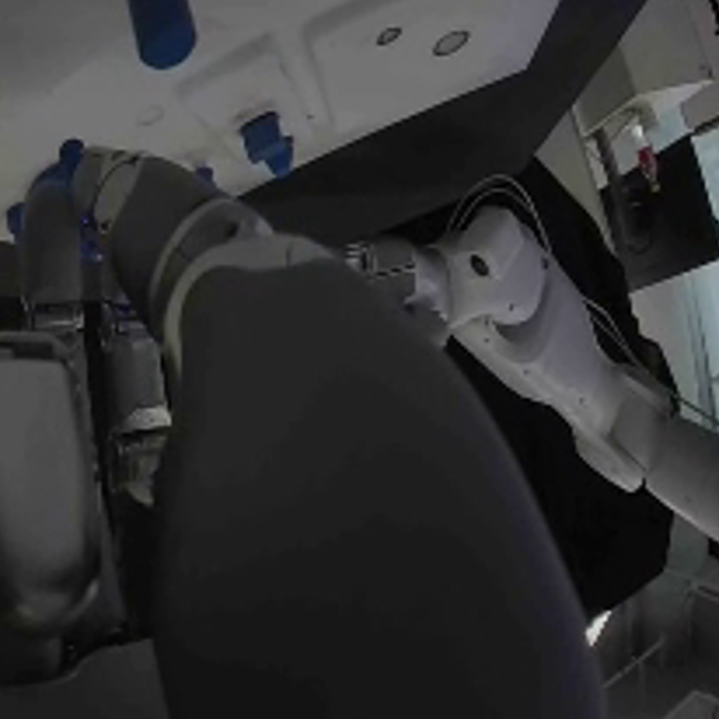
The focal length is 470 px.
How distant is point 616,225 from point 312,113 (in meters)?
1.75

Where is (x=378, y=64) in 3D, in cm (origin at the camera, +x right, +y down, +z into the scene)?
(1.7, -13.0, 24.8)

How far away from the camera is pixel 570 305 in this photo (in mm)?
481

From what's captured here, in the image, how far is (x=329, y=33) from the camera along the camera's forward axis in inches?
8.05

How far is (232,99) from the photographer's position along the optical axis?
222mm

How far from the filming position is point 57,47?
122 mm

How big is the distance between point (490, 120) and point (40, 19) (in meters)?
0.41

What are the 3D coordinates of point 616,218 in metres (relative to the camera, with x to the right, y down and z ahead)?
(0.986, -0.405, 1.678)

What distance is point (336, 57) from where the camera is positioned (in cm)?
22.6

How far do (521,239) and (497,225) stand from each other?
0.03 metres

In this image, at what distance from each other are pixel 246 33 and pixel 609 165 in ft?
5.84

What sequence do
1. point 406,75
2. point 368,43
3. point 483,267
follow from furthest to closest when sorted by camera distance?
point 483,267
point 406,75
point 368,43

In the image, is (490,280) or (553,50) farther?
(490,280)

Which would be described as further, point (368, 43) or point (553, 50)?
point (553, 50)

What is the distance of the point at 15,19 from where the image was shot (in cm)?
10.1

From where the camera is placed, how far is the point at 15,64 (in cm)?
11.8

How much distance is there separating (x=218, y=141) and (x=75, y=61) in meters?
0.12

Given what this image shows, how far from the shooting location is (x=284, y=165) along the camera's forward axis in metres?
0.29

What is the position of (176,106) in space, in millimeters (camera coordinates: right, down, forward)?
(-87, -103, 210)

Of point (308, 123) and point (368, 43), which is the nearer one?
point (368, 43)

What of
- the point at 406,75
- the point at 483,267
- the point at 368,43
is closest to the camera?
the point at 368,43

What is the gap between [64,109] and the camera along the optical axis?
159mm

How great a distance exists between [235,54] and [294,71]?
0.140ft
